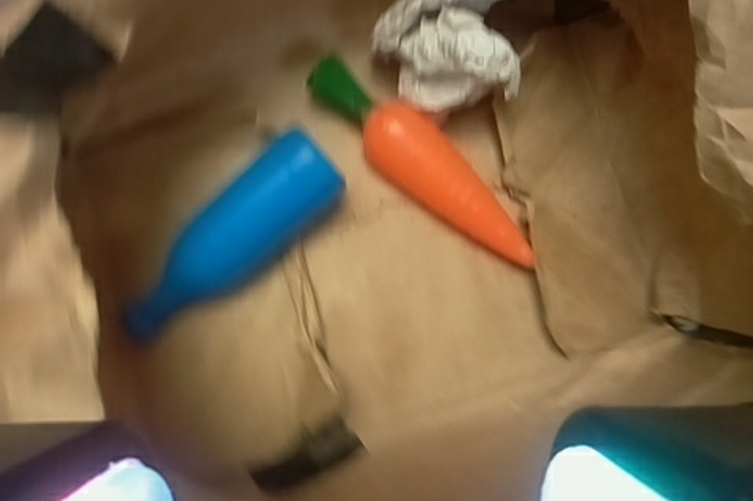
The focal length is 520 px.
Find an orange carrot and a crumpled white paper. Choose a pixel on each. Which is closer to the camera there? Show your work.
Orange carrot: pixel (444, 179), depth ≈ 21.9 cm
Crumpled white paper: pixel (447, 35), depth ≈ 19.2 cm
Compare the depths: 19.2 < 21.9
Closer to the camera: crumpled white paper
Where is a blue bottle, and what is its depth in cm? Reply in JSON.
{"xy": [239, 230], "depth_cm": 20.7}
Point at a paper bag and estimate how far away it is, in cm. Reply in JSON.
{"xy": [679, 204], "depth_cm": 22.5}
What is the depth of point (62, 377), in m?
0.127
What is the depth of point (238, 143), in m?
0.233
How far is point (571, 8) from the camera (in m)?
0.227
